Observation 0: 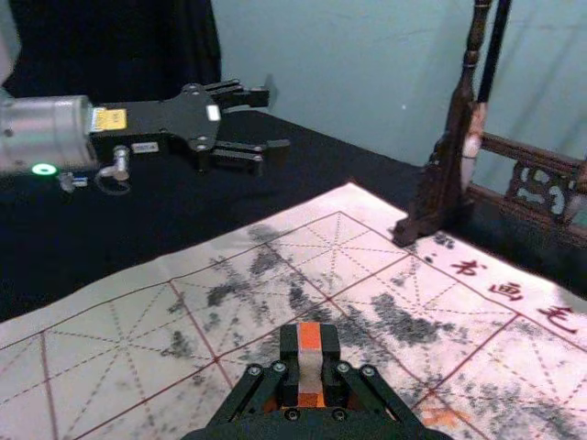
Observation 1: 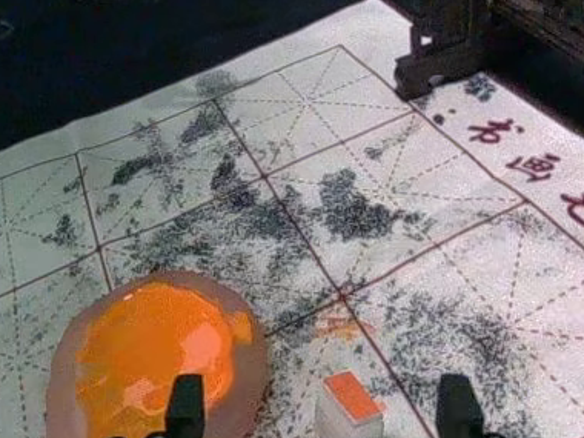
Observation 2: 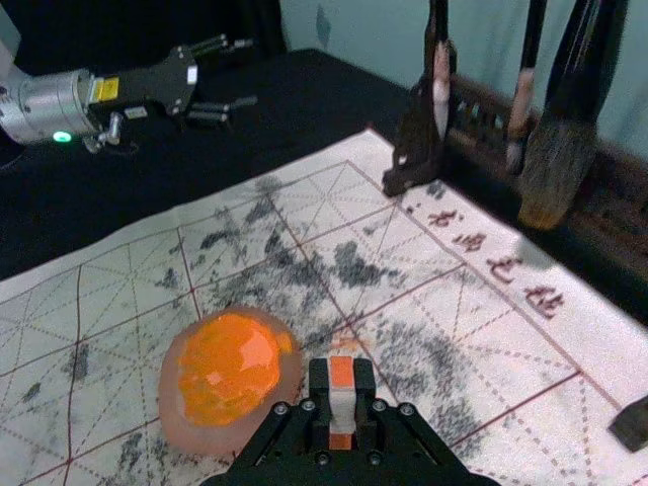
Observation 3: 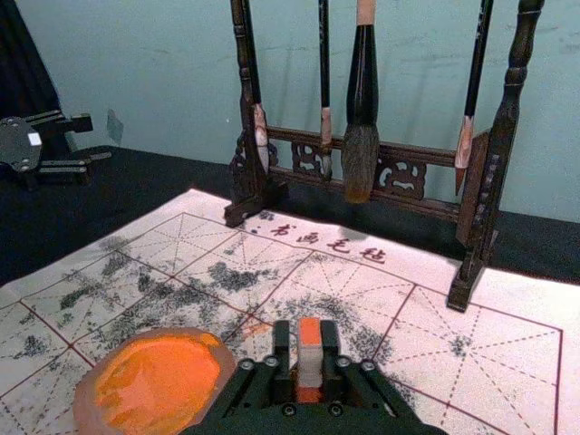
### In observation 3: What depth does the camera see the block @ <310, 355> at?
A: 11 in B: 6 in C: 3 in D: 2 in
B

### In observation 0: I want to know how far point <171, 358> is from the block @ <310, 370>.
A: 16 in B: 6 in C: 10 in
B

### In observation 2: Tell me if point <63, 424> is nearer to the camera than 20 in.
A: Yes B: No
A

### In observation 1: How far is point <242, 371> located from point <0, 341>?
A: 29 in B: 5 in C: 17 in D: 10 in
B

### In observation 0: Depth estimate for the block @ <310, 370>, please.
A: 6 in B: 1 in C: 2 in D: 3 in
A

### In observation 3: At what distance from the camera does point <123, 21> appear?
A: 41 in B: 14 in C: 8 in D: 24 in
D

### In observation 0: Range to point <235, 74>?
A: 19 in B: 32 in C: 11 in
B

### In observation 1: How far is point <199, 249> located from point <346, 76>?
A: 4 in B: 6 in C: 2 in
B

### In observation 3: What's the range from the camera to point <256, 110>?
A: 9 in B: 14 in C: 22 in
B

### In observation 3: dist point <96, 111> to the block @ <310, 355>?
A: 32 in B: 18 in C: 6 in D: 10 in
A

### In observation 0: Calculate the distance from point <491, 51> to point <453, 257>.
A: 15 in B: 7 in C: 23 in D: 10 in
B

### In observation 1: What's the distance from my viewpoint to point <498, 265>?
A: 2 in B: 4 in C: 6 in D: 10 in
D

